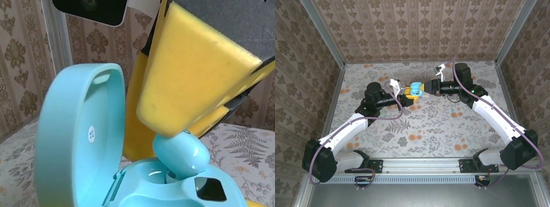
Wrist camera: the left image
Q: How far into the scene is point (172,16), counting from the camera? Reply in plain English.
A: 88 mm from the camera.
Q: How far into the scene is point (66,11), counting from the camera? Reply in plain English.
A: 172 mm from the camera.
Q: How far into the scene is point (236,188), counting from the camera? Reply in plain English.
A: 79 mm from the camera.
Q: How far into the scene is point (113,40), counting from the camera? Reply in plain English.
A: 786 mm from the camera.
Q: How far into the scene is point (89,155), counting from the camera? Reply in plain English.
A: 82 mm from the camera.
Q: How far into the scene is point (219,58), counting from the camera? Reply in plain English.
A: 85 mm from the camera.
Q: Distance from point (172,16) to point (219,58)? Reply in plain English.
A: About 20 mm apart.
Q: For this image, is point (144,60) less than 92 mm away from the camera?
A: no
